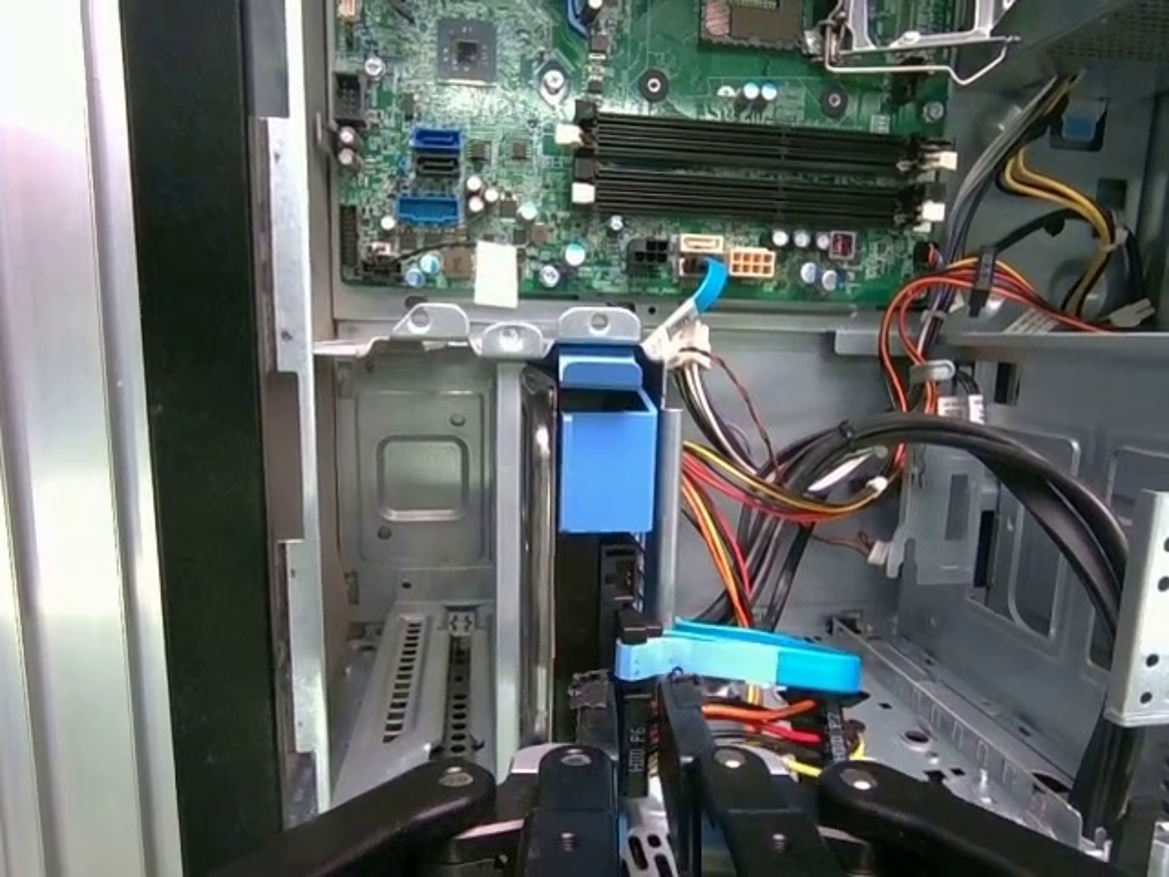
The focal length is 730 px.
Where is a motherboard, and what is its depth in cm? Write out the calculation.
Position in the image: (618, 145)
Endpoints: (334, 144), (944, 155)
Apparent size = sqrt((944 - 334)^2 + (155 - 144)^2) = 610 px
Real size: about 23.5 cm
Distance from the camera = focal length * real size / apparent size = 730 * 23.5 / 610 = 28.1 cm
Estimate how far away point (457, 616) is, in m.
0.302
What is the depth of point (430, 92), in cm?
26.9
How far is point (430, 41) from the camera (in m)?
0.266
